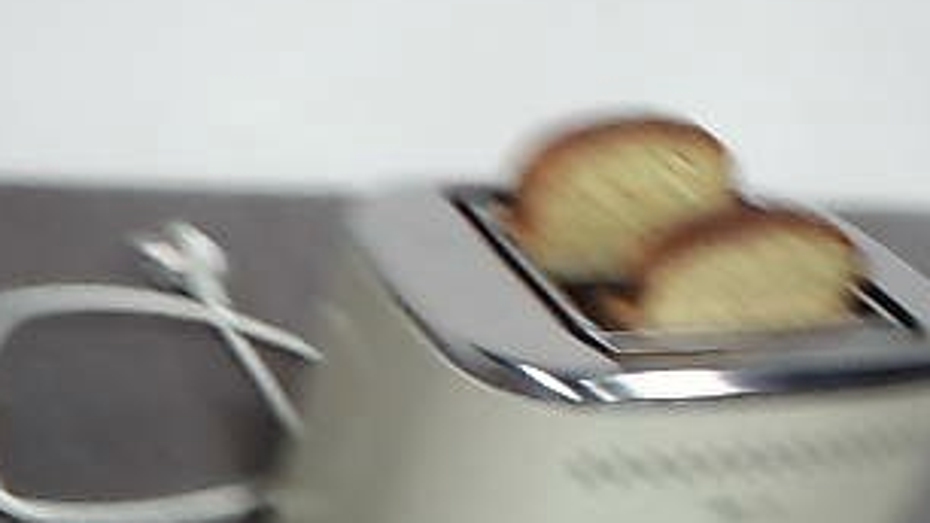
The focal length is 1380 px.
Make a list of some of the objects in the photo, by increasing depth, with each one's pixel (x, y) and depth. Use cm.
1. toasted bread slice: [740, 269], 46.4 cm
2. toasted bread slice: [585, 208], 51.8 cm

